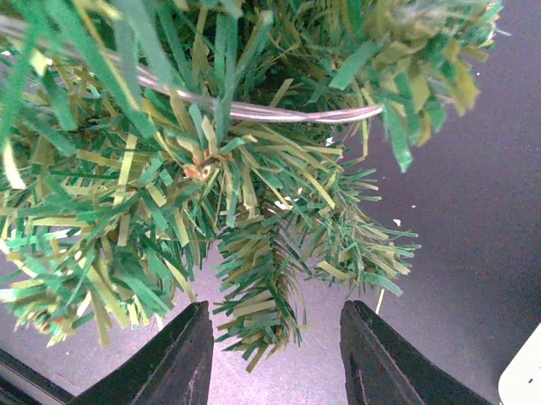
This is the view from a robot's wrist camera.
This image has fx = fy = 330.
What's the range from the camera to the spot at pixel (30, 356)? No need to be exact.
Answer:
26 centimeters
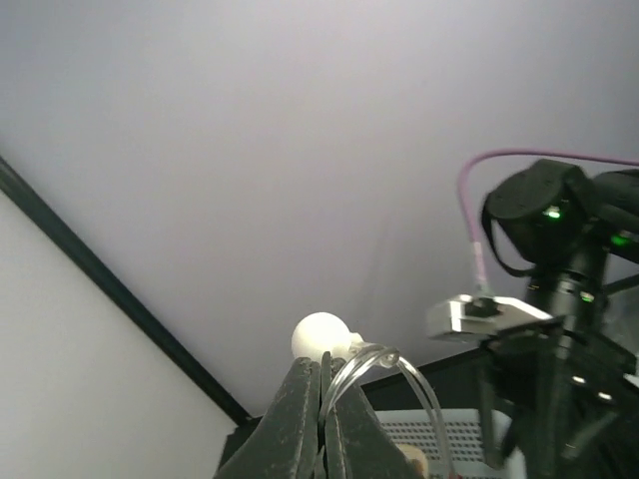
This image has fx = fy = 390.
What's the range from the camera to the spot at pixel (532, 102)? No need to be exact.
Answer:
59 centimeters
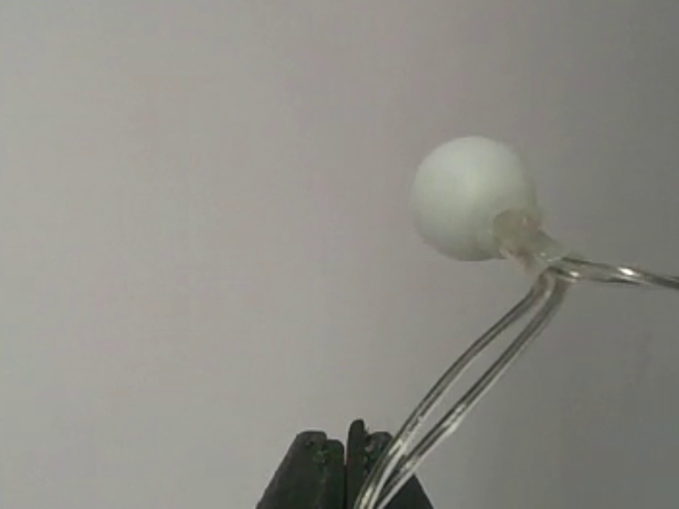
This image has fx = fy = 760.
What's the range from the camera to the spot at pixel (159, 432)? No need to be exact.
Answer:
56 centimeters
